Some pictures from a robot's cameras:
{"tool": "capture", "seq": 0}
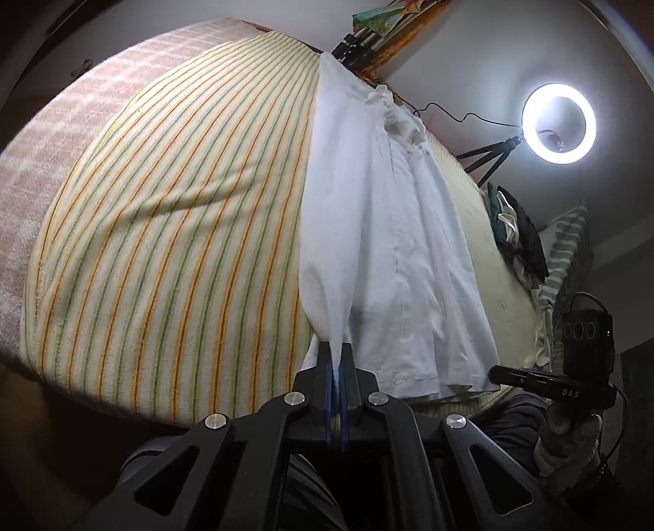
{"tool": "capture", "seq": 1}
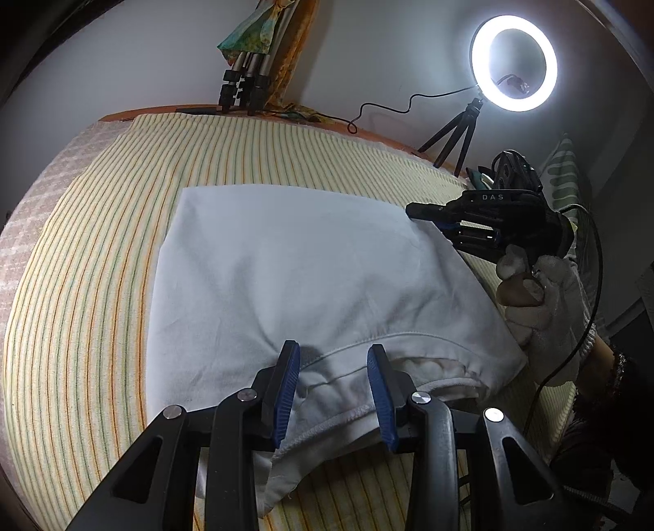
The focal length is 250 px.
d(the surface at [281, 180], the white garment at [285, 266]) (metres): 0.124
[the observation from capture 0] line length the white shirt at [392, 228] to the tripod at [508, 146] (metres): 0.609
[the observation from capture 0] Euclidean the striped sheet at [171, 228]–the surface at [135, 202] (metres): 0.028
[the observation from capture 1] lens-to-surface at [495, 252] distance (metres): 0.205
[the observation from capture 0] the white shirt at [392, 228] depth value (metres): 0.208
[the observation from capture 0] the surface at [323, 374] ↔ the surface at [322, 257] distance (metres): 0.074
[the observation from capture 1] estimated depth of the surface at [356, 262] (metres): 0.164
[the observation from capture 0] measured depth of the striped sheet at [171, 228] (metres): 0.106
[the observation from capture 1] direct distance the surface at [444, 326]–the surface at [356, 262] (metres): 0.075
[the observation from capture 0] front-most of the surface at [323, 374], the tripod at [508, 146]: surface at [323, 374]
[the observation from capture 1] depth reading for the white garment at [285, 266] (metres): 0.147
